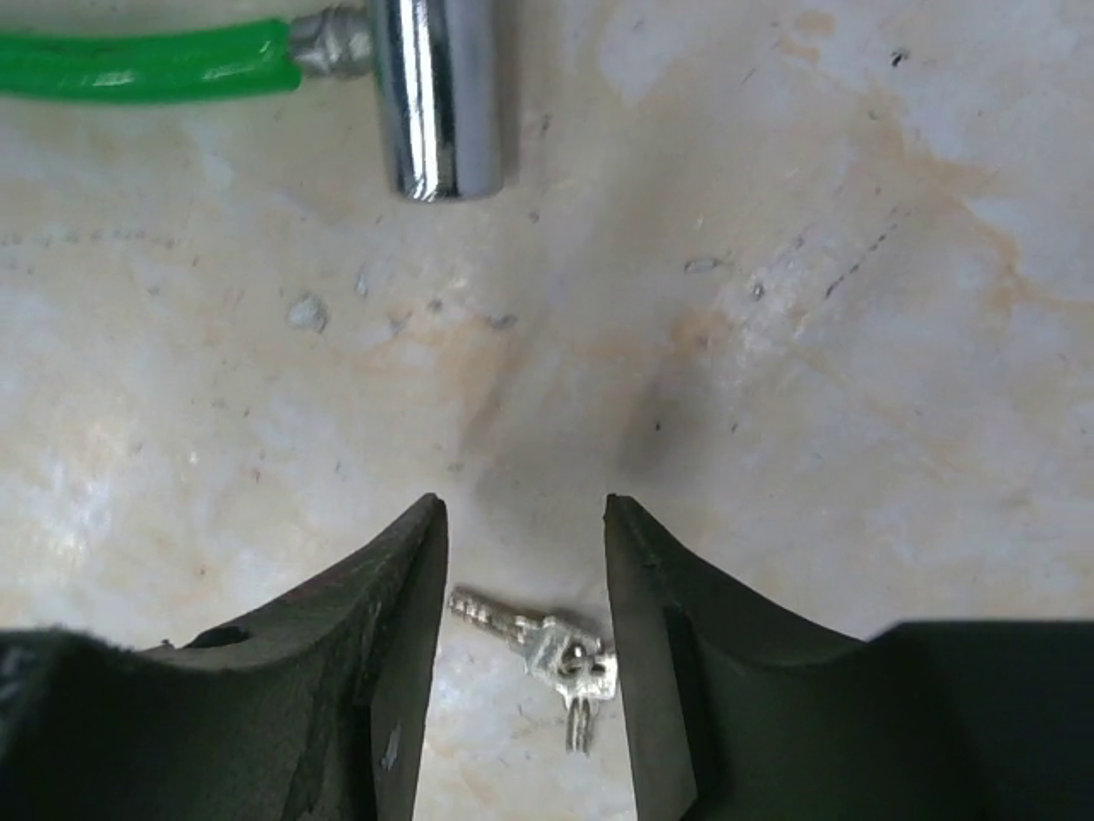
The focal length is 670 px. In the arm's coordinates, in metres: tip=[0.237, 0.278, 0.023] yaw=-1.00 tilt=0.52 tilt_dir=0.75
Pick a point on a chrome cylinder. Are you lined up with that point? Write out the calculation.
Chrome cylinder: at (435, 47)
Going straight down, the gripper lands at: (535, 484)
Offset right in the picture: about -0.014 m
Offset up in the picture: about 0.089 m
Picture right, in the arm's axes = (cos(yaw), sin(yaw)) = (cos(-1.00), sin(-1.00)) = (0.540, -0.841)
Picture up, in the arm's axes = (-sin(yaw), cos(yaw)) = (0.841, 0.540)
Move = offset right * picture right + offset up * picture up = -0.014 * (0.540, -0.841) + 0.089 * (0.841, 0.540) = (0.067, 0.060) m
Goal = tip + move = (0.237, 0.278) + (0.067, 0.060) = (0.304, 0.338) m
Distance to move = sqrt(0.067^2 + 0.060^2) = 0.090 m
Lined up (within 0.02 m)? 0.090 >= 0.02, so no
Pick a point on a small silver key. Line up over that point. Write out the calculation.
Small silver key: at (564, 657)
Going straight down, the gripper lands at: (535, 484)
Offset right in the picture: about 0.008 m
Offset up in the picture: about -0.053 m
Picture right, in the arm's axes = (cos(yaw), sin(yaw)) = (cos(-1.00), sin(-1.00)) = (0.540, -0.841)
Picture up, in the arm's axes = (-sin(yaw), cos(yaw)) = (0.841, 0.540)
Move = offset right * picture right + offset up * picture up = 0.008 * (0.540, -0.841) + (-0.053) * (0.841, 0.540) = (-0.040, -0.035) m
Goal = tip + move = (0.237, 0.278) + (-0.040, -0.035) = (0.197, 0.243) m
Distance to move = sqrt((-0.040)^2 + (-0.035)^2) = 0.053 m
Lined up before moving (within 0.02 m)? 0.053 >= 0.02, so no
